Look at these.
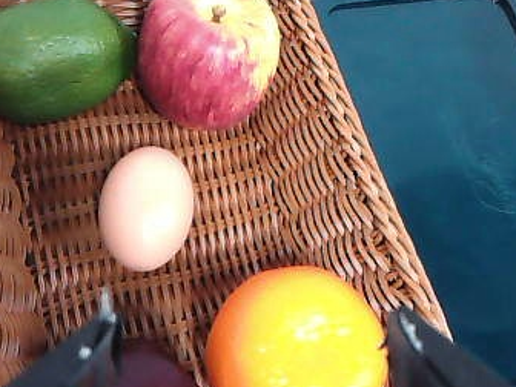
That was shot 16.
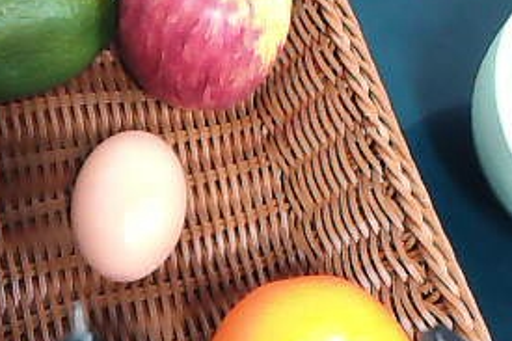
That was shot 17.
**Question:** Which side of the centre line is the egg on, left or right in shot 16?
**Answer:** Left.

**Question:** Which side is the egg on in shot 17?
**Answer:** Left.

